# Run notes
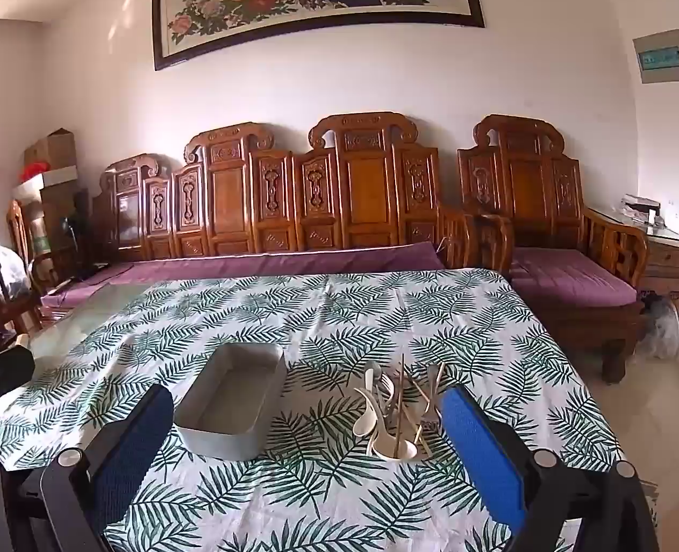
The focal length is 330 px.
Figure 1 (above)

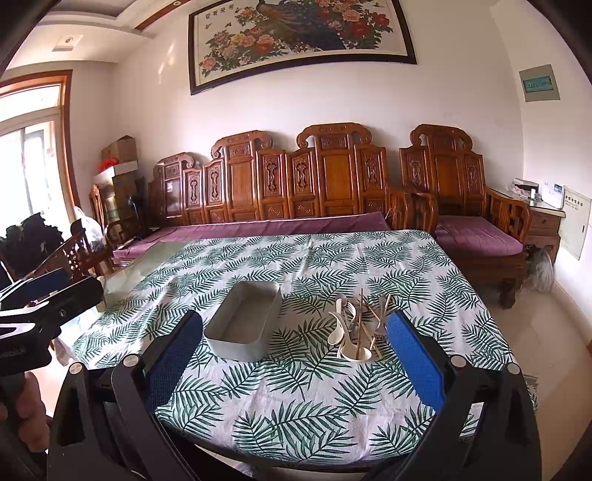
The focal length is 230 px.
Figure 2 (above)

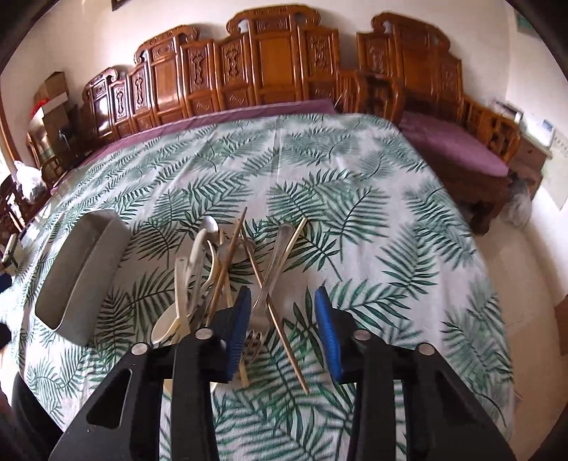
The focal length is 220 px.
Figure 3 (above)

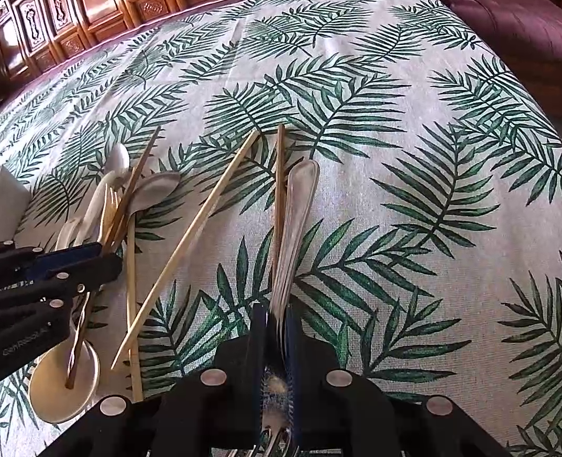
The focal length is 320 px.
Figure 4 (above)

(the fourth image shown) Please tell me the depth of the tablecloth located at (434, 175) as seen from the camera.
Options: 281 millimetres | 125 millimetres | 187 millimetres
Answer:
187 millimetres
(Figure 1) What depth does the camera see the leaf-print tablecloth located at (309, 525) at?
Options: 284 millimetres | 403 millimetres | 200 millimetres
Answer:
284 millimetres
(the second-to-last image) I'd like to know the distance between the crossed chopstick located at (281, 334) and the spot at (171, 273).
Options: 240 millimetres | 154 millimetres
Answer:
154 millimetres
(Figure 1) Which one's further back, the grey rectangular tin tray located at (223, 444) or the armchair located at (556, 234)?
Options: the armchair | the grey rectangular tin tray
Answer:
the armchair
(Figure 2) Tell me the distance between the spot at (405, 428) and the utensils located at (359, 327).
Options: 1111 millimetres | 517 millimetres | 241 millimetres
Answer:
241 millimetres
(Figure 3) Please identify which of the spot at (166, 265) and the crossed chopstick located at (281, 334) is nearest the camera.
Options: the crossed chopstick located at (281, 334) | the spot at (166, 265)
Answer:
the crossed chopstick located at (281, 334)
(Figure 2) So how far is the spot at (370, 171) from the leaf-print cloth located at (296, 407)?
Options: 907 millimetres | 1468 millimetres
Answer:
1468 millimetres
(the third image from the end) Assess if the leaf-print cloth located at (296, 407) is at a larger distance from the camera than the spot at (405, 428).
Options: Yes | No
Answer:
Yes
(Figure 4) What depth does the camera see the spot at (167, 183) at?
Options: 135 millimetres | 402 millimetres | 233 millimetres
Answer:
233 millimetres
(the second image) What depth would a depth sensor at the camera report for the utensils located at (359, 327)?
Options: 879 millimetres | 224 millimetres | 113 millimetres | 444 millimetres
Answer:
444 millimetres
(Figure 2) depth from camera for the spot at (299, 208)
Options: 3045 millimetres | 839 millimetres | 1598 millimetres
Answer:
1598 millimetres
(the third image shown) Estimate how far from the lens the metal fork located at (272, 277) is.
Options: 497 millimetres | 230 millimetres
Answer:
230 millimetres
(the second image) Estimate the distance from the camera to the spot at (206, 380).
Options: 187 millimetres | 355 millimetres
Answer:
355 millimetres
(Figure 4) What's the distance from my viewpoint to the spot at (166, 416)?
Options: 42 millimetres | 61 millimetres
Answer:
61 millimetres
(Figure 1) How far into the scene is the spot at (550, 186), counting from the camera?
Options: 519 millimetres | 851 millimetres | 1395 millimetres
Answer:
1395 millimetres
